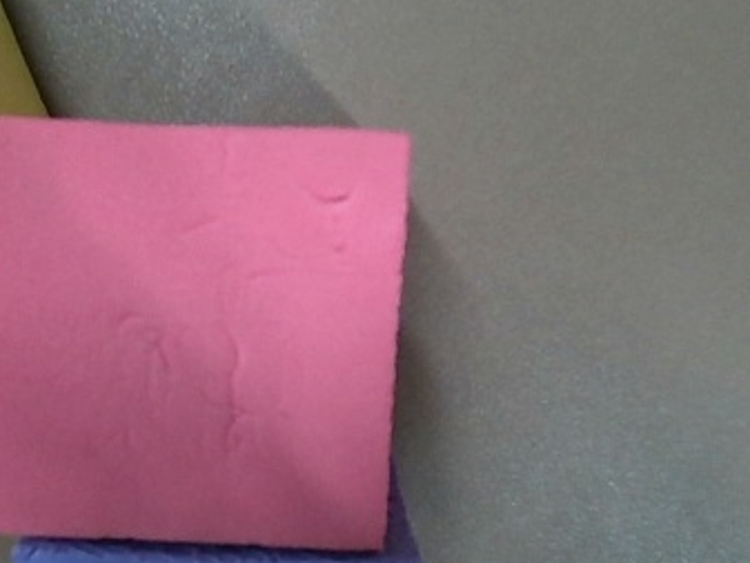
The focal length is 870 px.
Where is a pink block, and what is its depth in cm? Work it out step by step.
Location: (188, 285)
Edge pixels: (178, 539), (192, 127)
Apparent span = √((192 − 178)² + (539 − 127)²) = 412 px
Real span ≈ 5.8 cm
Distance = focal length × real span / apparent span = 870 × 5.8 / 412 = 12.2 cm
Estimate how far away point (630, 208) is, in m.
0.172
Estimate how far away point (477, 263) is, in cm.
17.5
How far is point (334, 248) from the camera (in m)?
0.116
